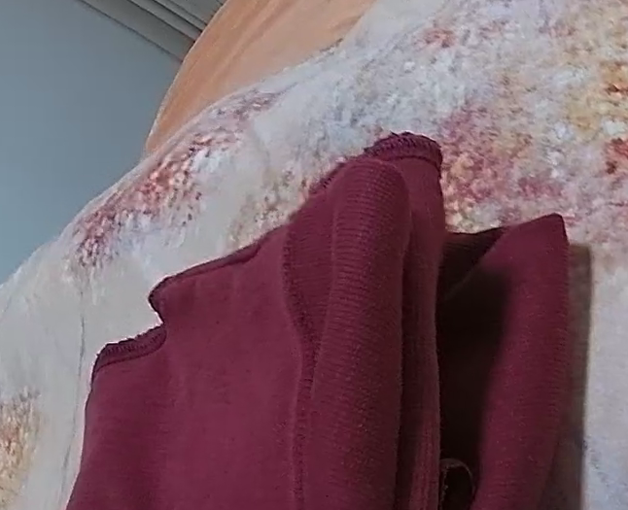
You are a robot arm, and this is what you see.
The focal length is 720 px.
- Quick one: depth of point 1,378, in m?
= 0.562
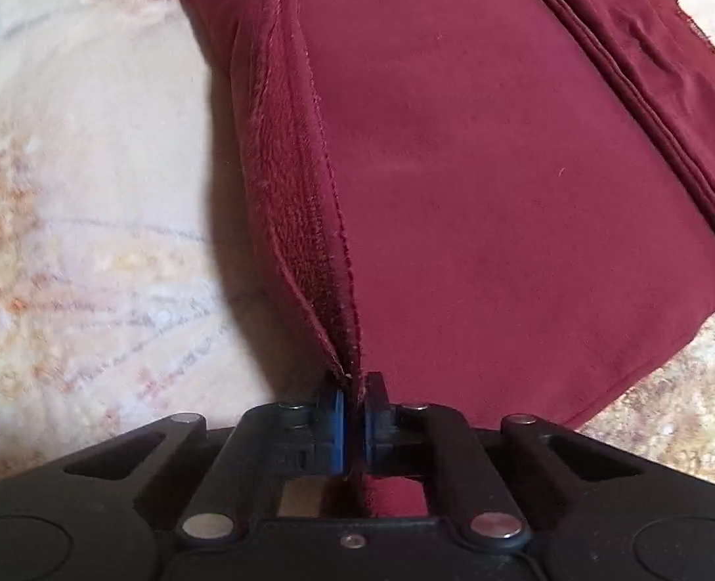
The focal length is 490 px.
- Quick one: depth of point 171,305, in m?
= 0.174
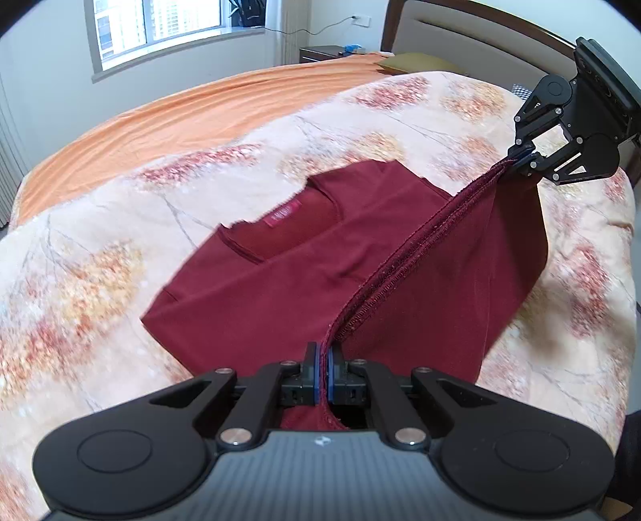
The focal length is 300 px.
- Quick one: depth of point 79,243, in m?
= 0.302
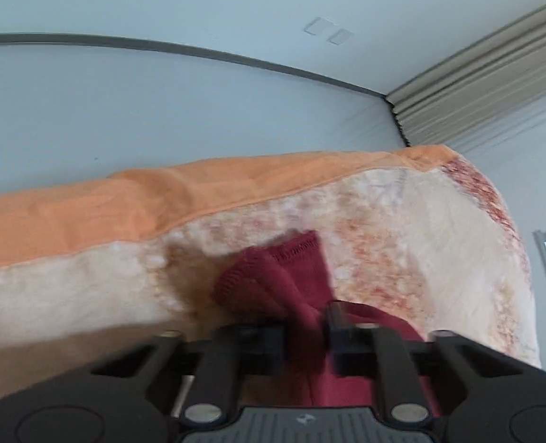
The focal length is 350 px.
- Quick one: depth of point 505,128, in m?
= 1.826
